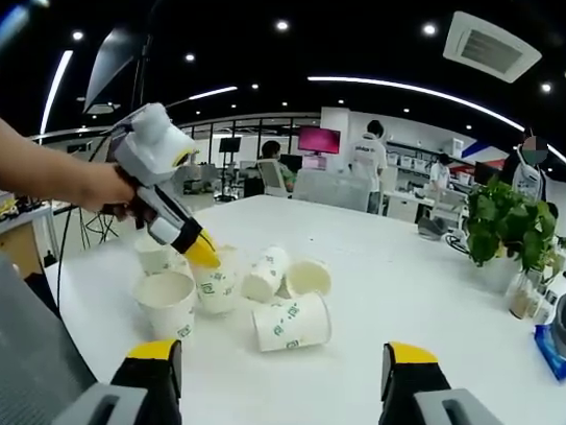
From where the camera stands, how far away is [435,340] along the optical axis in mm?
238

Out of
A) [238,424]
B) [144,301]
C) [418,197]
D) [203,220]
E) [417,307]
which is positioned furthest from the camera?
[418,197]

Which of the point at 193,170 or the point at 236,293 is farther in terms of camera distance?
the point at 193,170

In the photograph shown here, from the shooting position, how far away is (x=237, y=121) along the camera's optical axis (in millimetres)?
5229

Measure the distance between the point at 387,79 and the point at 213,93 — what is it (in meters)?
3.328

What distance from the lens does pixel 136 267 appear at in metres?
0.386

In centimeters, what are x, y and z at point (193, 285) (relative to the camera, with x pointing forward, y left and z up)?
(23.4, 10.6, -8.4)

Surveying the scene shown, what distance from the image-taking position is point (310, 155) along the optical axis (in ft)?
10.374

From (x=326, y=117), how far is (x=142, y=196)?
5.116m

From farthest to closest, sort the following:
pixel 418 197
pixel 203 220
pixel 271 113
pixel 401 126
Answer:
1. pixel 271 113
2. pixel 401 126
3. pixel 418 197
4. pixel 203 220

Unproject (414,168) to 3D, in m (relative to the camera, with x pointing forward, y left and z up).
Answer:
(4.130, -2.850, 1.034)

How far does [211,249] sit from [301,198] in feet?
3.476

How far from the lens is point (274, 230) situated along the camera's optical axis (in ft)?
2.320

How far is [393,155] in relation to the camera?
4.250 meters

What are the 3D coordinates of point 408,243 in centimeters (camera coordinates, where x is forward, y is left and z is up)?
(69.4, -45.0, -10.1)

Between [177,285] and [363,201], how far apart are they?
3.618 ft

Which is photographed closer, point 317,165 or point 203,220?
point 203,220

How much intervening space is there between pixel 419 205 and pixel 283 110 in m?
3.896

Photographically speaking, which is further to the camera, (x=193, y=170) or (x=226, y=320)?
(x=193, y=170)

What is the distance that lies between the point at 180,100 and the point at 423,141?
5.554 metres

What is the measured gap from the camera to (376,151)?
219.8 centimetres

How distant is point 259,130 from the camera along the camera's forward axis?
5.195 m

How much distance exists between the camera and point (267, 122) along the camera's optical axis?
5.191 meters
